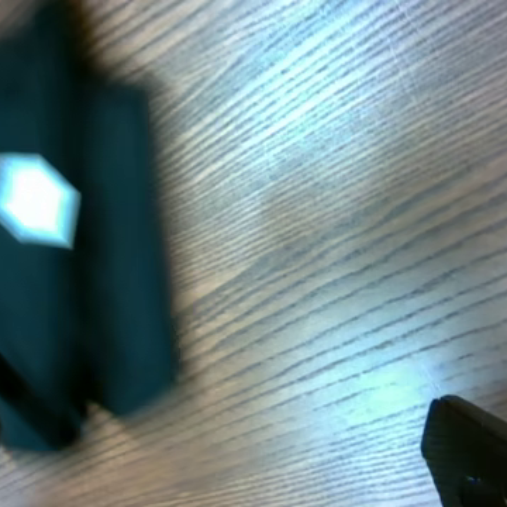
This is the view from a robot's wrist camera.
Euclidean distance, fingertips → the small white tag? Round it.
0.20 m
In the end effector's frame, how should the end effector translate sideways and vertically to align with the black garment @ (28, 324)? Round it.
left by 0.11 m, then down by 0.08 m
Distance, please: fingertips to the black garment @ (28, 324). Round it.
0.21 m
